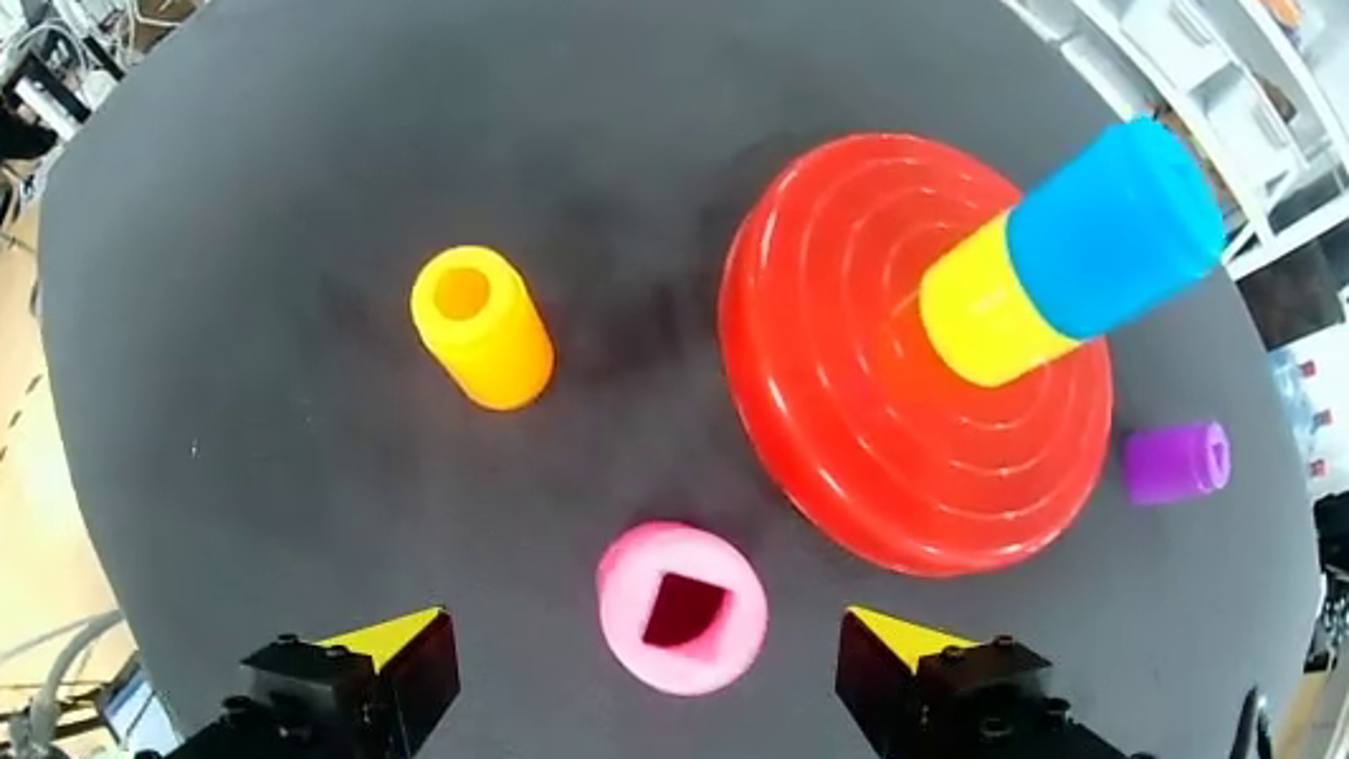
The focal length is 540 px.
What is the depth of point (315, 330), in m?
0.162
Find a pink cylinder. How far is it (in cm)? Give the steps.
Pixel: (684, 603)
Edge pixels: (601, 608), (765, 608)
Span in the image = 765 - 601 = 164 px
Physical span ≈ 3.4 cm
Depth = focal length · physical span / span in the image = 540 · 3.4 / 164 = 11.2 cm
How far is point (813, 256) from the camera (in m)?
0.157
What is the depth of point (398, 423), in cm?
15.9
